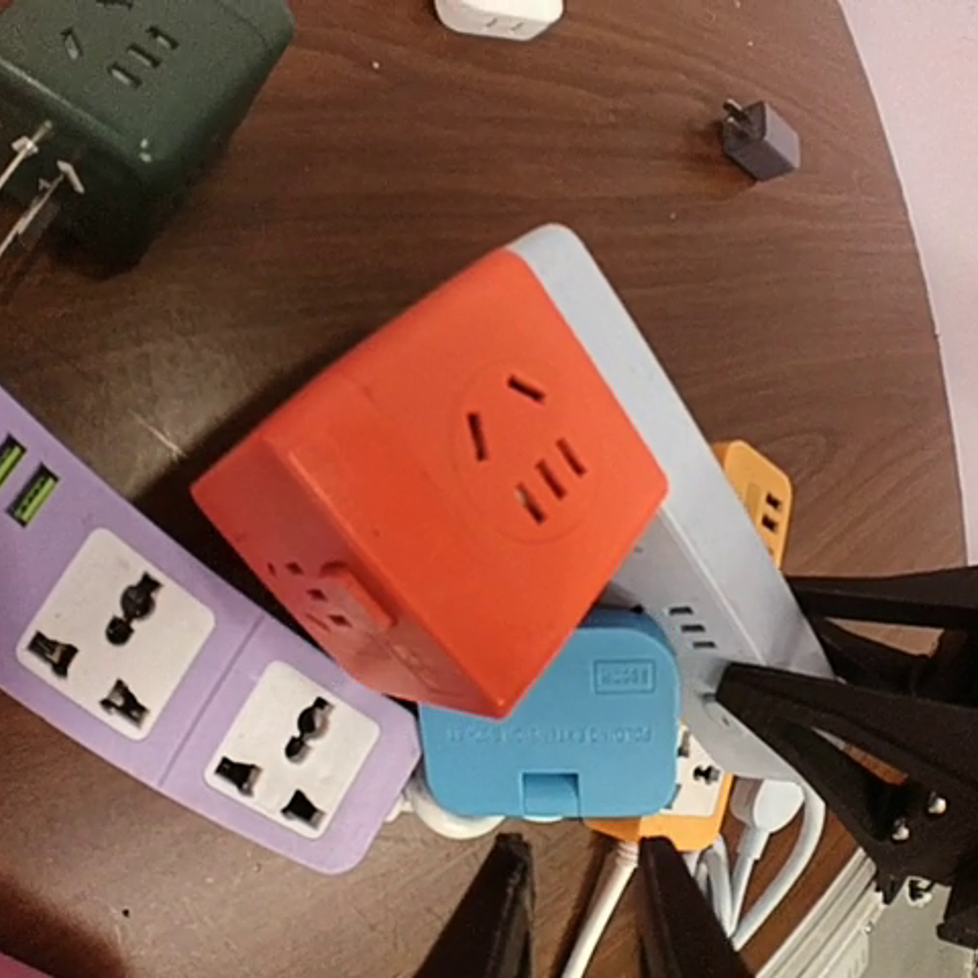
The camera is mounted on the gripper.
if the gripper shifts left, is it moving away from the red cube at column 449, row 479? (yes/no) No
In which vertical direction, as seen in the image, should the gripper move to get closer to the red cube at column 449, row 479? Up
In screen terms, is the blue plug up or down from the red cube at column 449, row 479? Down
